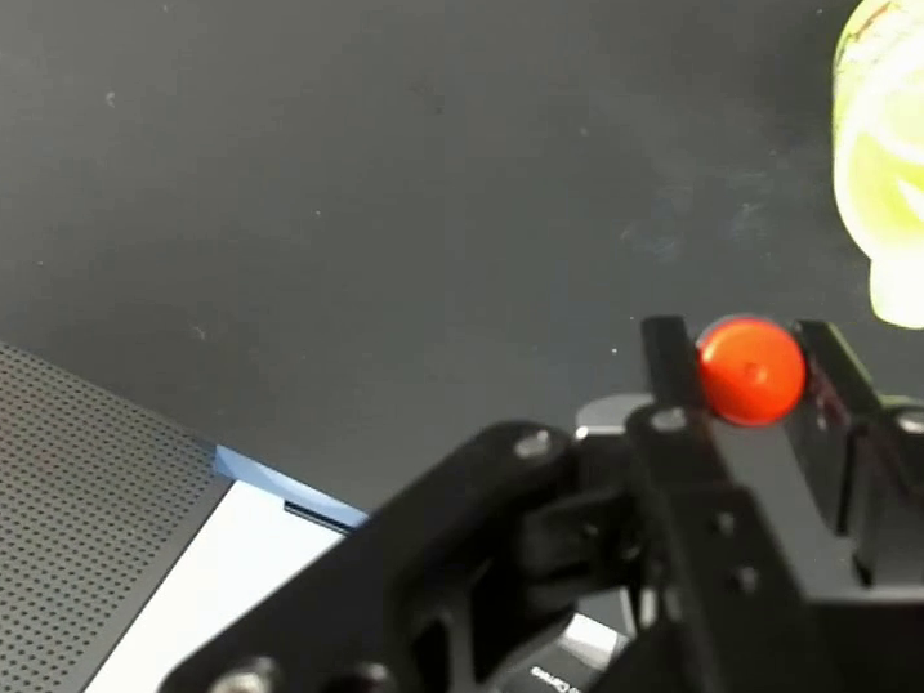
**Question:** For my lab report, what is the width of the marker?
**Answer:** 0.7 inches

